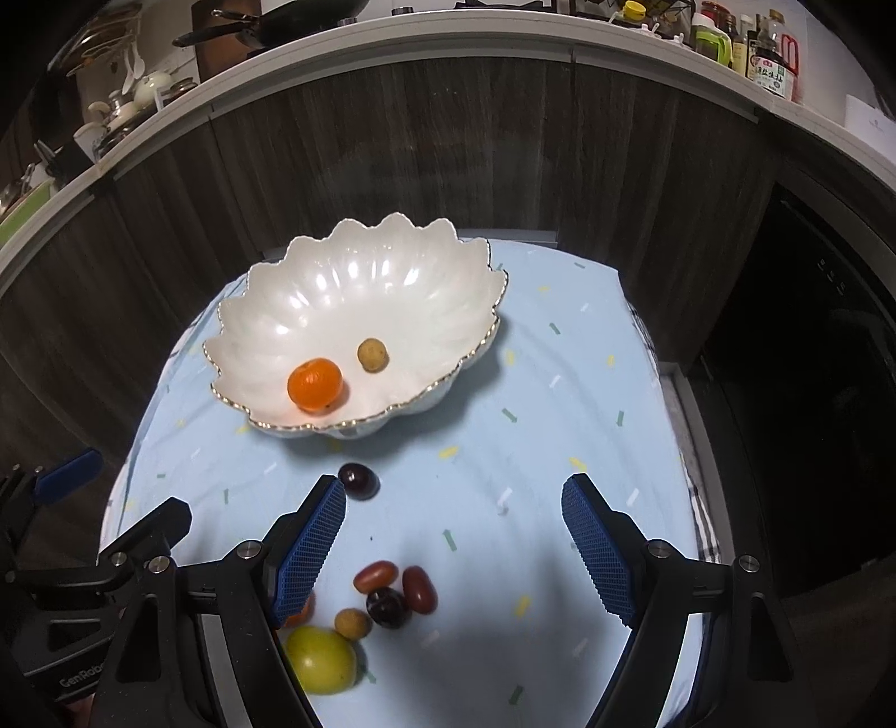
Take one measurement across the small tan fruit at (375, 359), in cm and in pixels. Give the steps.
Physical size ≈ 3.1 cm
Endpoints: (365, 339), (381, 371)
Size in pixels = √((381 − 365)² + (371 − 339)²) = 36 px
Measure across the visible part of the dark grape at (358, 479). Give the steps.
Physical size ≈ 2.9 cm
Endpoints: (350, 463), (369, 499)
Size in pixels = √((369 − 350)² + (499 − 463)²) = 41 px
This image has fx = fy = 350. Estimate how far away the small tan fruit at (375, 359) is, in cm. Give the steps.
Depth = focal length × physical size ÷ size in pixels = 350 × 3.1 ÷ 36 = 30.1 cm
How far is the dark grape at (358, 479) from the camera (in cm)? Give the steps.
Depth = focal length × physical size ÷ size in pixels = 350 × 2.9 ÷ 41 = 24.8 cm
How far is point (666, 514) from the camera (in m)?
0.20
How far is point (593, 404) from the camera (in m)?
0.27
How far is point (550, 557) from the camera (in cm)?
20.3
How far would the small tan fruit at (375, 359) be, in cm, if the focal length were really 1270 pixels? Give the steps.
Depth = focal length × physical size ÷ size in pixels = 1270 × 3.1 ÷ 36 = 109.4 cm
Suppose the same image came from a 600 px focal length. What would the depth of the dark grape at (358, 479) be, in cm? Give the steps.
Depth = focal length × physical size ÷ size in pixels = 600 × 2.9 ÷ 41 = 42.4 cm
